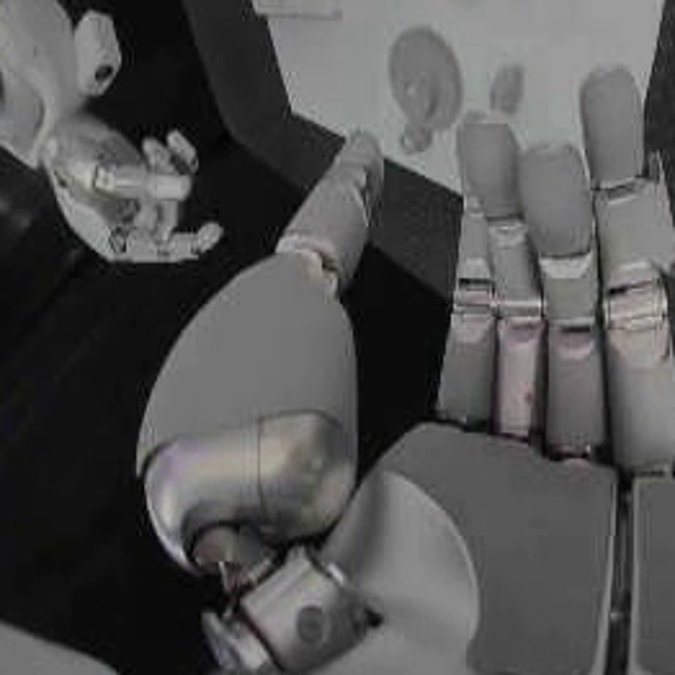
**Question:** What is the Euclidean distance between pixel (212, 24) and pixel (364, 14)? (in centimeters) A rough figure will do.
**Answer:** roughly 42 cm

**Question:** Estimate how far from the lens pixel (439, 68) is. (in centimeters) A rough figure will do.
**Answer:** roughly 18 cm

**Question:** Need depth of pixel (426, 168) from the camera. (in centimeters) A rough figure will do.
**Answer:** roughly 27 cm

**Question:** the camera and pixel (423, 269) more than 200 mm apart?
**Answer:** yes

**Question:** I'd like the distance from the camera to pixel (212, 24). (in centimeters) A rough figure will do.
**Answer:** roughly 49 cm

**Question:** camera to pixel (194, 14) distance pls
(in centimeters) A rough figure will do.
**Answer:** roughly 53 cm

